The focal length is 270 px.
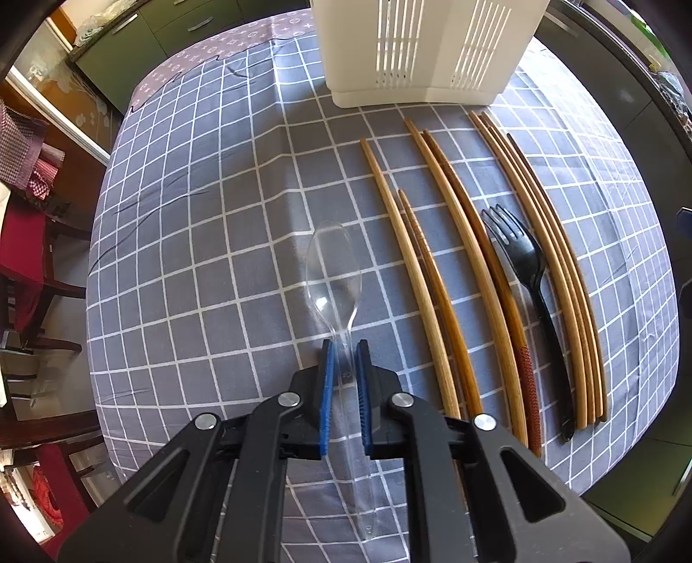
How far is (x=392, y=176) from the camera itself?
0.145 metres

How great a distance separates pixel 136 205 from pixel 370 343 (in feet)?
0.656

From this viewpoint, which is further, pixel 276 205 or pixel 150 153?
pixel 150 153

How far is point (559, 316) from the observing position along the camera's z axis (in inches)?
4.91

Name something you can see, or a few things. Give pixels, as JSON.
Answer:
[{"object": "white caddy", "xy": [415, 52]}, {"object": "clear plastic spoon", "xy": [333, 277]}]

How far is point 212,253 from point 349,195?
8.7 centimetres

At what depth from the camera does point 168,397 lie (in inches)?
5.10

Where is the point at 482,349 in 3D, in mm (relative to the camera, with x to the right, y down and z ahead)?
(74, 35, 125)

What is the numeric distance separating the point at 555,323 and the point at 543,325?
13 millimetres

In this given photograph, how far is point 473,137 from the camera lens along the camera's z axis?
0.148 metres

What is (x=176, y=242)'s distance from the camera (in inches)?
5.79

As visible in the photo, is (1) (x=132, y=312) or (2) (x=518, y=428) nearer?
(2) (x=518, y=428)

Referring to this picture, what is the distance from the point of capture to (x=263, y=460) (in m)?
0.053

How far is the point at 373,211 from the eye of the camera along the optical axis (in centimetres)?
14.2

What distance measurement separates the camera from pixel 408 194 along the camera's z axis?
143 mm

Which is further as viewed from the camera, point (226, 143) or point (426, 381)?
point (226, 143)

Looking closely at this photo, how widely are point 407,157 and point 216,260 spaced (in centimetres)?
13.0

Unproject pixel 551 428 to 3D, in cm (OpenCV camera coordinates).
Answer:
(13.3, 9.3, 11.2)
